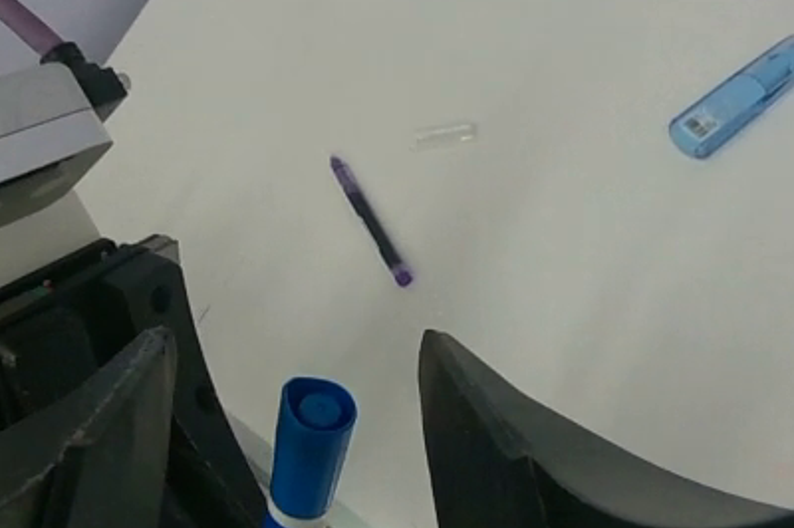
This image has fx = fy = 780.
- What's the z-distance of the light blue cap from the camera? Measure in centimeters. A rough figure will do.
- roughly 16 cm
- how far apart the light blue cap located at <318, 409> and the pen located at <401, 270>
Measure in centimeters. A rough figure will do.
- roughly 32 cm
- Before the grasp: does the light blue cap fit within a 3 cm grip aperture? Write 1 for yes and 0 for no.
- 1
